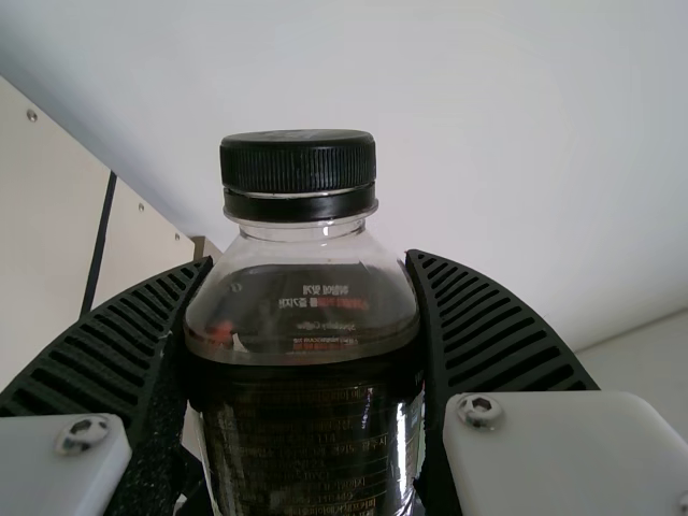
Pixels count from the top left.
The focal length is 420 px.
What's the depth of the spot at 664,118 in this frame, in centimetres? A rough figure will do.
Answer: Looks like 64 centimetres.
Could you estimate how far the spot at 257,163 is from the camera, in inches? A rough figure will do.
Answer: Depth: 4 inches.
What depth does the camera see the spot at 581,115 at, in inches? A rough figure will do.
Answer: I'd say 25 inches.
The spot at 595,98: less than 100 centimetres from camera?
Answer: Yes
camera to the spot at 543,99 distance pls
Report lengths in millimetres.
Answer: 608 millimetres from the camera.
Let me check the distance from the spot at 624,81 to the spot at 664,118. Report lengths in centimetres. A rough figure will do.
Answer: Around 12 centimetres, point to point.
